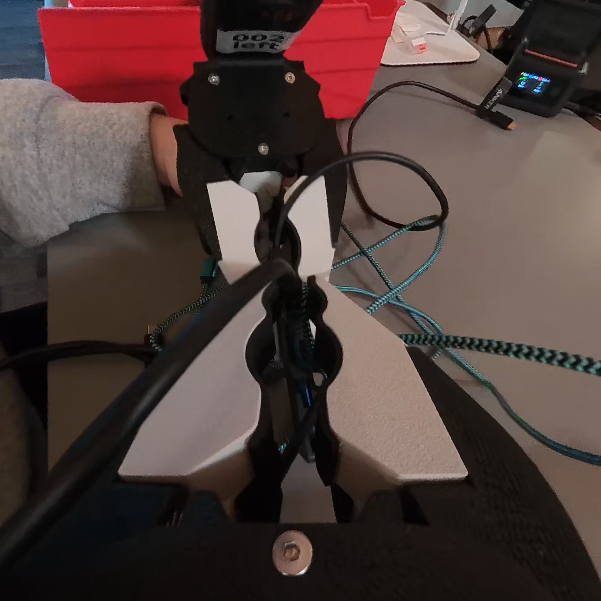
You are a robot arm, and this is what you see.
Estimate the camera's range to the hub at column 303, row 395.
0.155 meters

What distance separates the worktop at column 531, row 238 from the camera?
0.302 meters

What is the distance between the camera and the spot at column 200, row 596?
0.044 meters

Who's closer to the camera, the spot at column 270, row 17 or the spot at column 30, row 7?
the spot at column 270, row 17

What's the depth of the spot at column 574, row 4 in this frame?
0.385 meters

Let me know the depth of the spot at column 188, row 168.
0.179 meters

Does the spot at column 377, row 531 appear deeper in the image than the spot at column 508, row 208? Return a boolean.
false

